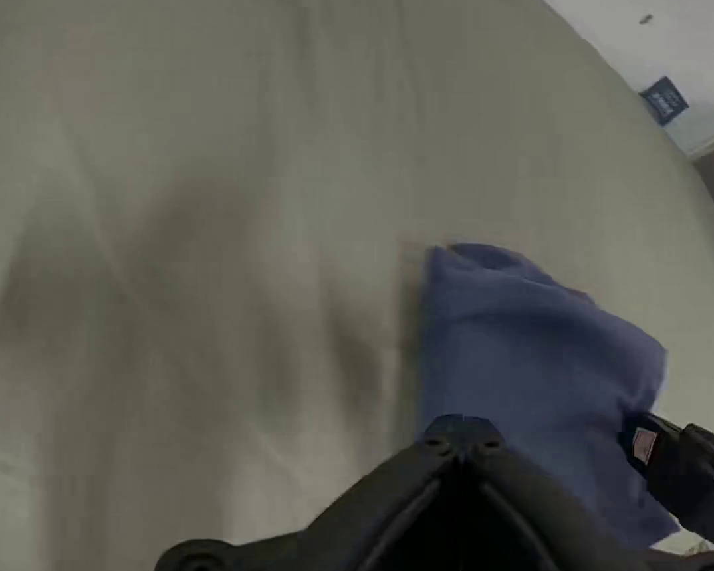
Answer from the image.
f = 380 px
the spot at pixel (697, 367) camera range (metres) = 0.36
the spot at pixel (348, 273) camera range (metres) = 0.19
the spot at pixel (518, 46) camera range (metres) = 0.40
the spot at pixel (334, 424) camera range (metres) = 0.16
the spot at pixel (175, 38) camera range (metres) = 0.18
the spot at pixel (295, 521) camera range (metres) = 0.14
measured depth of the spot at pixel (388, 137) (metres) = 0.23
